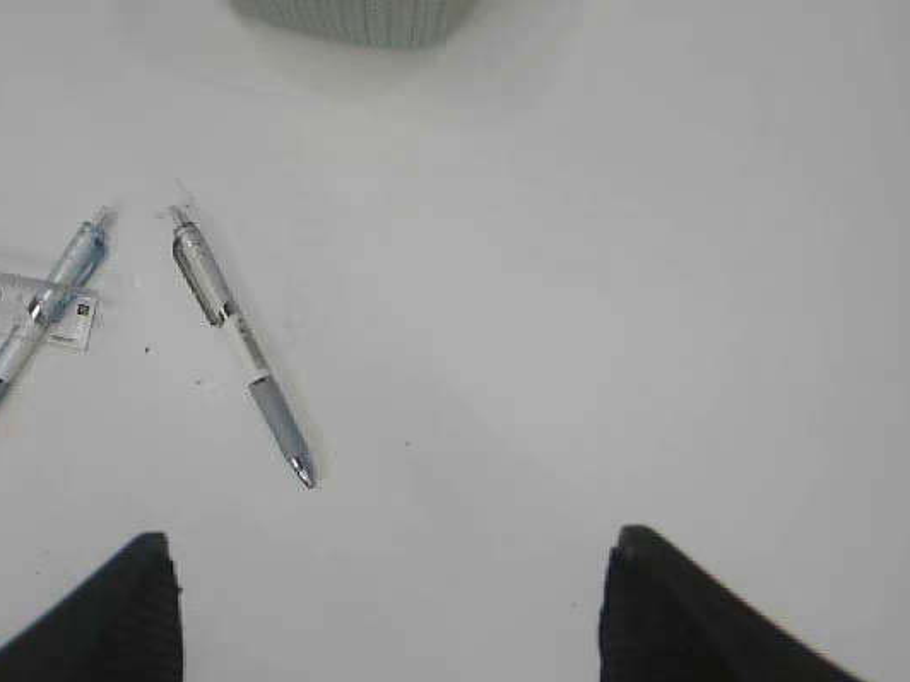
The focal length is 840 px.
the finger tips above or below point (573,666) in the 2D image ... above
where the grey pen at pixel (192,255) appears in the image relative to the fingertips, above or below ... above
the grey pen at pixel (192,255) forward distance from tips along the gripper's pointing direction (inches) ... 11
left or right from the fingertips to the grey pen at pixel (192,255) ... left
